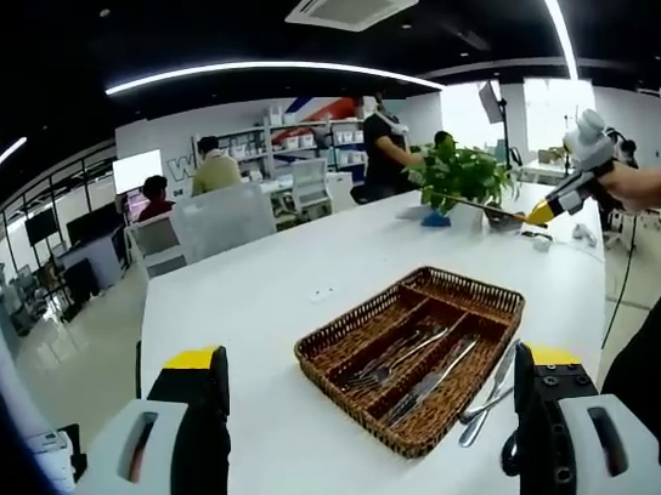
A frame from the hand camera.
Say how far the potted plant at pixel column 465, row 175 is from the white desk at pixel column 253, row 294. Give it in m.
0.7
Say how far the wicker tray at pixel column 411, row 354 is from pixel column 342, row 198. Give it in m.
2.9
Say how far pixel column 163, row 235 is from pixel column 440, row 107. Give it in m.
5.7
Say how far pixel column 254, row 98 is from pixel column 269, row 206. Give it in m.
4.2
